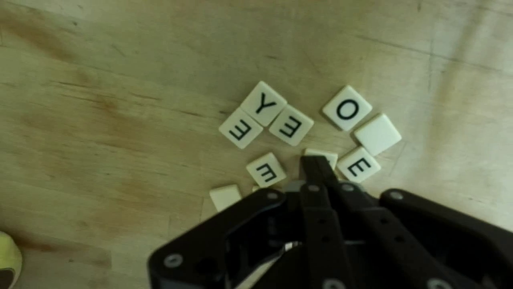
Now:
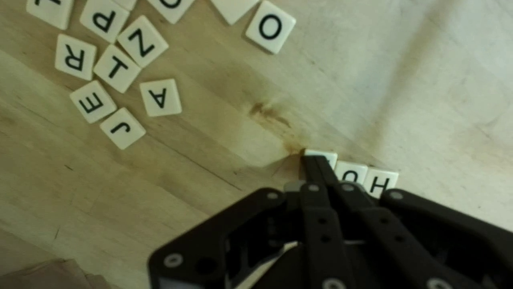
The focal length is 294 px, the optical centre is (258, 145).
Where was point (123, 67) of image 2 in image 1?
hidden
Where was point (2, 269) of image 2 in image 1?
out of view
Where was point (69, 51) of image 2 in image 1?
hidden
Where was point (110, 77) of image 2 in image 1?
hidden
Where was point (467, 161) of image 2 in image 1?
out of view
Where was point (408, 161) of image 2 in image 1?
out of view
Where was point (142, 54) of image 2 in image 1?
hidden
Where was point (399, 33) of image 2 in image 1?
out of view
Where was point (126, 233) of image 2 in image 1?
out of view
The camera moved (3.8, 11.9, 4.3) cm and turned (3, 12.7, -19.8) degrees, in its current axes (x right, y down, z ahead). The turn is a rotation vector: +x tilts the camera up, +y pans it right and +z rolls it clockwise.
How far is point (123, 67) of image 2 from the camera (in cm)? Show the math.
In image 1: hidden, so can't triangulate
Estimated depth ≈ 15.3 cm
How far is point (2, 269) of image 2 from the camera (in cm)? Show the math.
In image 1: out of view, so can't triangulate
Estimated depth ≈ 21.5 cm
